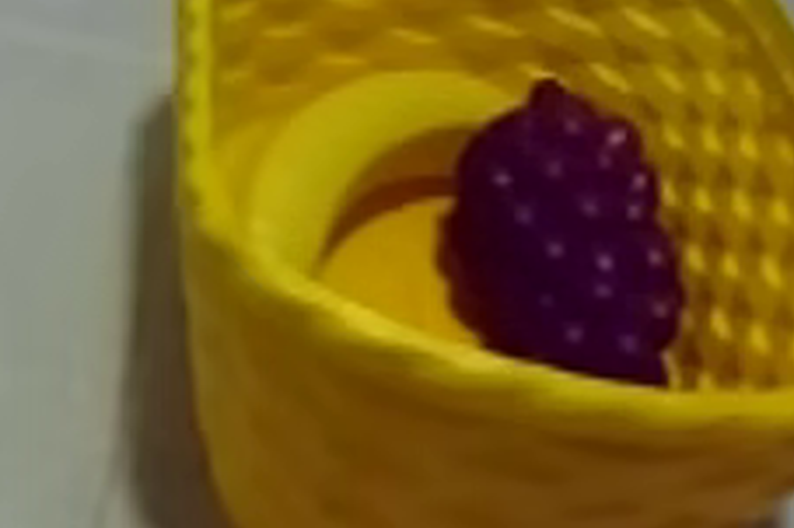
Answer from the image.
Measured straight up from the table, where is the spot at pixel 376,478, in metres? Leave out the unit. 0.065
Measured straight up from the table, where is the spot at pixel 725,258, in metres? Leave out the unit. 0.040
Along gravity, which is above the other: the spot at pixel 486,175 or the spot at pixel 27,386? spot at pixel 486,175
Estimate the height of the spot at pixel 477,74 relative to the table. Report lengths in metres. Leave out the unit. 0.031
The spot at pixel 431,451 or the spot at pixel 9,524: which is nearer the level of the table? spot at pixel 9,524
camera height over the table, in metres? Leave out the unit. 0.268
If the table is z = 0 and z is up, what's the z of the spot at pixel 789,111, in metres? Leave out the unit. 0.081
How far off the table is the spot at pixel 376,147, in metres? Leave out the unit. 0.031
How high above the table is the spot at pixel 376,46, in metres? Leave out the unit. 0.035
